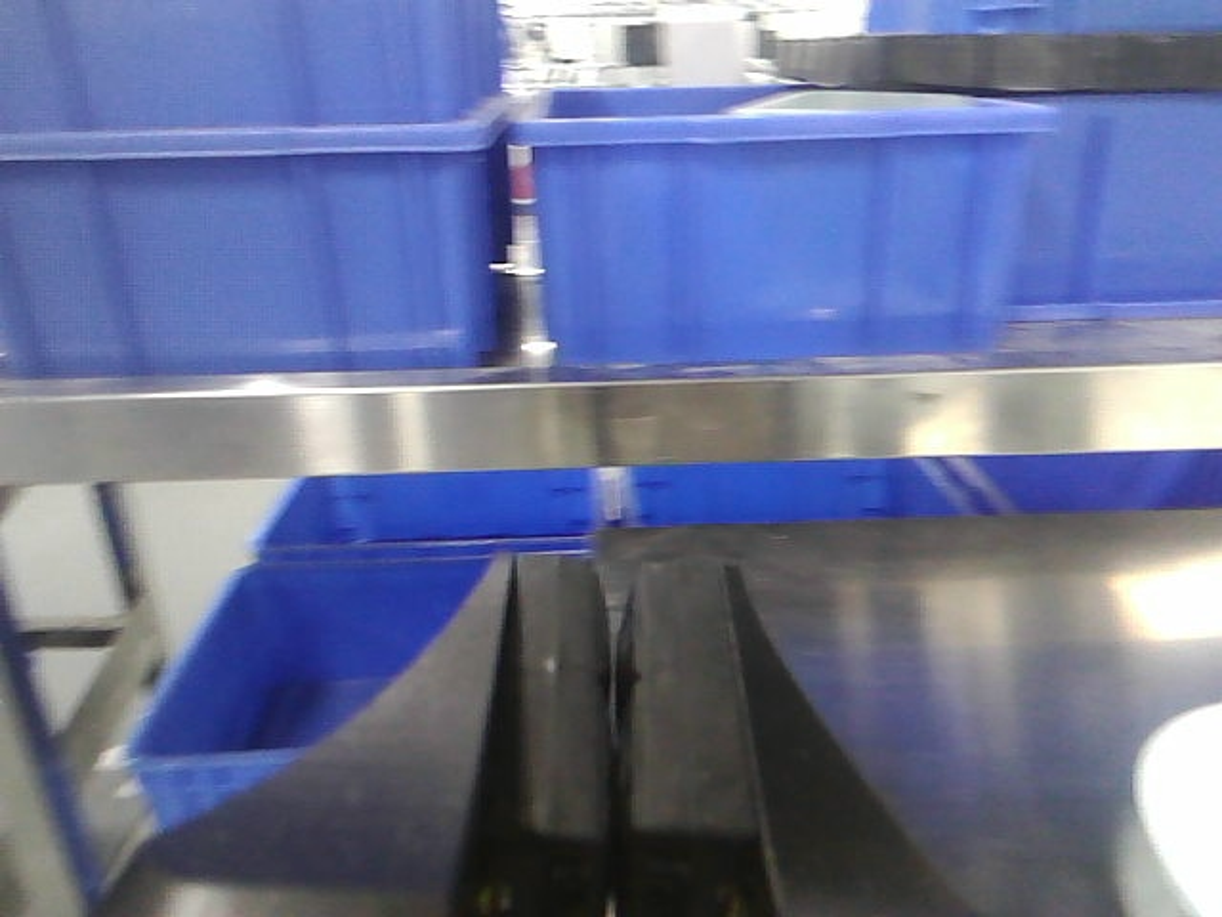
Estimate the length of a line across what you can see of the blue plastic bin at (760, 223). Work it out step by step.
Actual size ≈ 31.8 cm
Opposite edges: (540, 227), (1016, 220)
Size in pixels = √((1016 - 540)² + (227 - 220)²) = 476 px
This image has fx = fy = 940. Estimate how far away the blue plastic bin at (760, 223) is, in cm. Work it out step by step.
Depth = focal length · actual size / size in pixels = 940 · 31.8 / 476 = 62.8 cm
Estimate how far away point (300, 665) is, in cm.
112.1
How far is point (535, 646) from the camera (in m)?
0.100
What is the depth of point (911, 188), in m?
0.625
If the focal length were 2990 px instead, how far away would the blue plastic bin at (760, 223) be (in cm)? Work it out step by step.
Depth = focal length · actual size / size in pixels = 2990 · 31.8 / 476 = 199.8 cm
